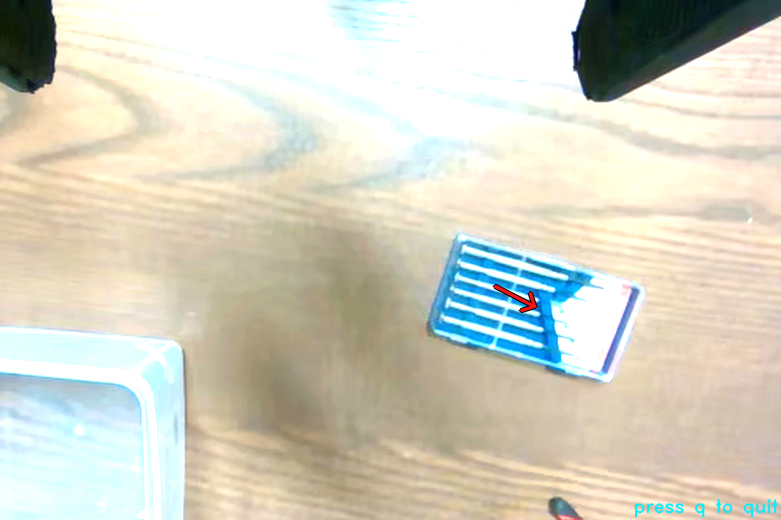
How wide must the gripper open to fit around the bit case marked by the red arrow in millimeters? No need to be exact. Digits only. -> 73
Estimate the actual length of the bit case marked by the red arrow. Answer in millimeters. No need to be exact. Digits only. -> 136
